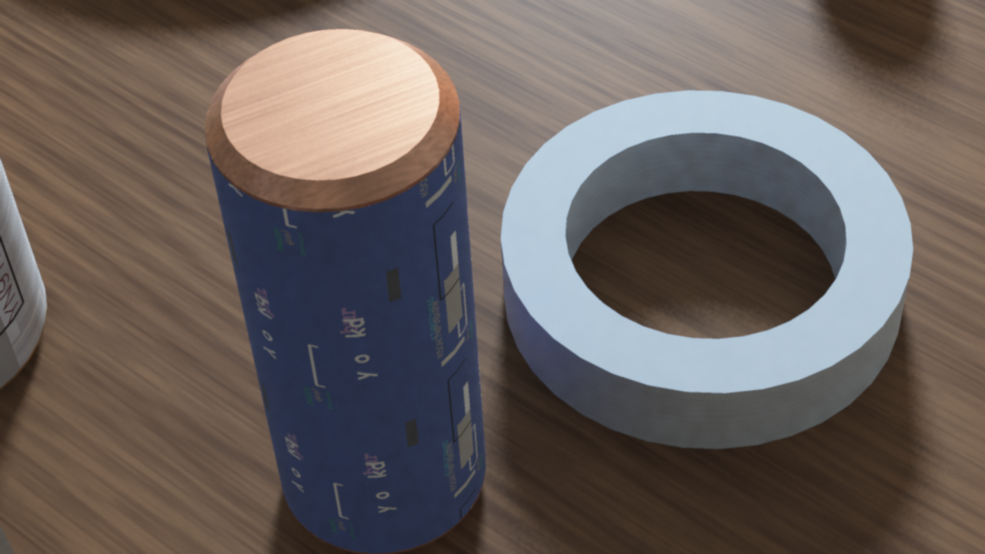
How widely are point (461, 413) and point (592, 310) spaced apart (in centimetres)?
6.3

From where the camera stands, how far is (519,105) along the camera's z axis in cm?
56.7

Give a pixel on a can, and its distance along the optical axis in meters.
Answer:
[355,282], 0.378 meters

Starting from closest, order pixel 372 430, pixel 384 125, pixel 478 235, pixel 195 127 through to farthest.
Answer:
pixel 384 125 → pixel 372 430 → pixel 478 235 → pixel 195 127

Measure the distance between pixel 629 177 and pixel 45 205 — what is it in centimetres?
17.4

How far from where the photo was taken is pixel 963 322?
1.650 feet

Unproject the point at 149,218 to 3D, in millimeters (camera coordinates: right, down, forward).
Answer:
(-101, -17, 541)

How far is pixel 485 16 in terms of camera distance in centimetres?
59.5

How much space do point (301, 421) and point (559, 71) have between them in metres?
0.20

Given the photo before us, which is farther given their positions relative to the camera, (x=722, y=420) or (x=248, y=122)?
(x=722, y=420)

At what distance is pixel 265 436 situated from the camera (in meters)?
0.49

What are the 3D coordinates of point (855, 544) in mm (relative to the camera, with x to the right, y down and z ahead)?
(91, 67, 457)

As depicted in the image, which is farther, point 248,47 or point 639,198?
point 248,47

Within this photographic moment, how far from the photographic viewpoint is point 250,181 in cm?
36.5

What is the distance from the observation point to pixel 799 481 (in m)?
0.47

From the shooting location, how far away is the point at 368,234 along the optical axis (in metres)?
0.37

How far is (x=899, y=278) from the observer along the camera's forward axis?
18.99 inches

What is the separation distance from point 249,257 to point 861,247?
0.18 meters
